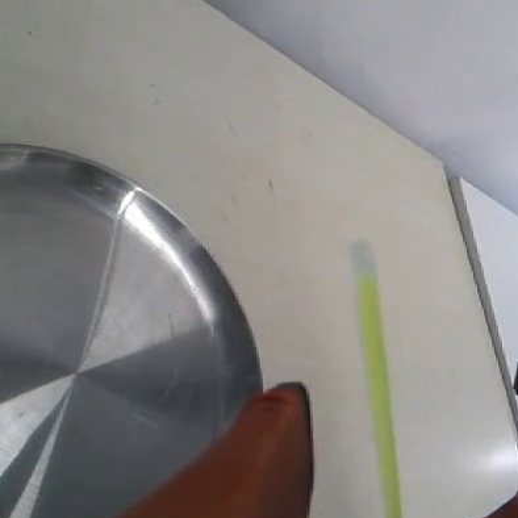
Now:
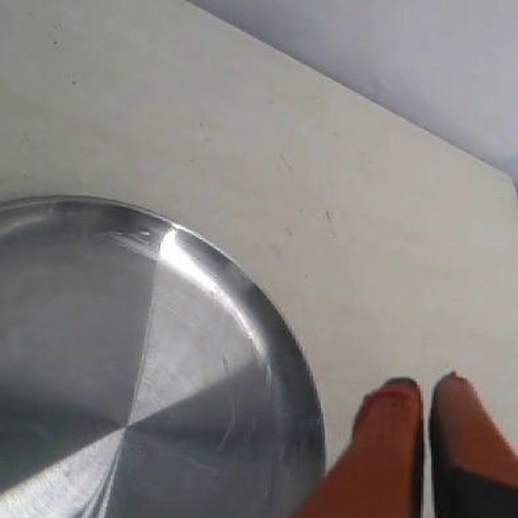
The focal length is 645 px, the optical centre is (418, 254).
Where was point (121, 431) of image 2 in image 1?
[71, 377]
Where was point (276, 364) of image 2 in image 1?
[221, 325]
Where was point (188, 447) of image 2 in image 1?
[134, 397]
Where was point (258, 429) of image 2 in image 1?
[200, 383]
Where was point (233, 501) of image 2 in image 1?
[175, 448]
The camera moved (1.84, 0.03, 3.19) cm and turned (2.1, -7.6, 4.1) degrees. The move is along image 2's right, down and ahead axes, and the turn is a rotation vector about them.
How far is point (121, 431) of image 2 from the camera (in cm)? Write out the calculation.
In image 1: (71, 377)
Lens distortion: small
With the camera's turn undone = (71, 377) rotated by (-2.1, 7.6, -4.1) degrees = (182, 414)
Shift in x = 182 - 121 = 61 px
Pixels from centre = 182 - 418 = -236 px
Depth = (focal length × move right - pixels from centre × move ahead) / shift = (645 × 1.84 - (-236) × 3.19) / 61 = (1186.8 - (-752.84)) / 61 = 1939.64 / 61 = 31.8 cm
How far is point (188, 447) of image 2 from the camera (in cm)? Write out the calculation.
In image 1: (134, 397)
Lens distortion: small
With the camera's turn undone = (134, 397) rotated by (-2.1, 7.6, -4.1) degrees = (240, 431)
Shift in x = 240 - 188 = 52 px
Pixels from centre = 240 - 418 = -178 px
Depth = (focal length × move right - pixels from centre × move ahead) / shift = (645 × 1.84 - (-178) × 3.19) / 52 = (1186.8 - (-567.82)) / 52 = 1754.62 / 52 = 33.7 cm
